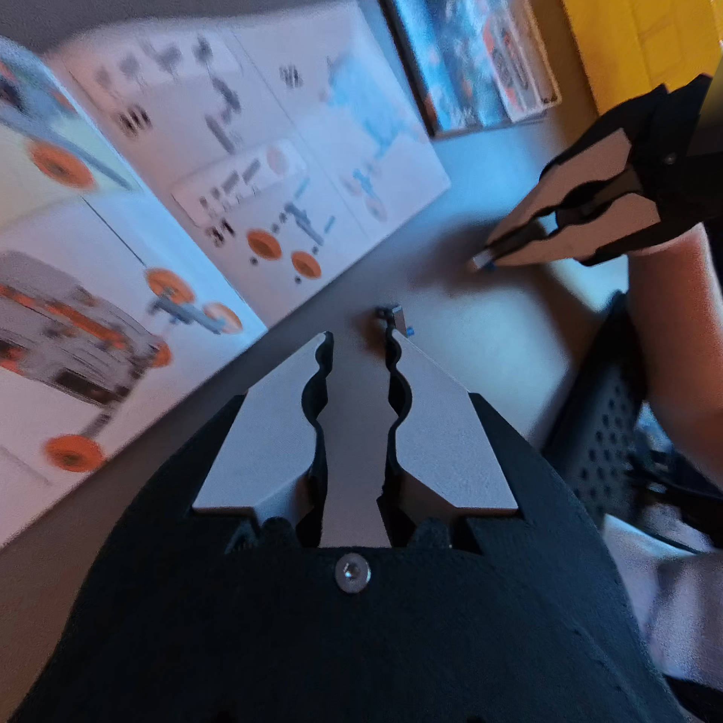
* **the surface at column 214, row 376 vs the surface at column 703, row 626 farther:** The surface at column 703, row 626
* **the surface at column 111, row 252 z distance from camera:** 11 cm
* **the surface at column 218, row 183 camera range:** 14 cm
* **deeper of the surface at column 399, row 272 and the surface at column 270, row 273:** The surface at column 399, row 272
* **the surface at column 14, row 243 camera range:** 10 cm
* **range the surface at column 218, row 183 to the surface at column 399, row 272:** 11 cm
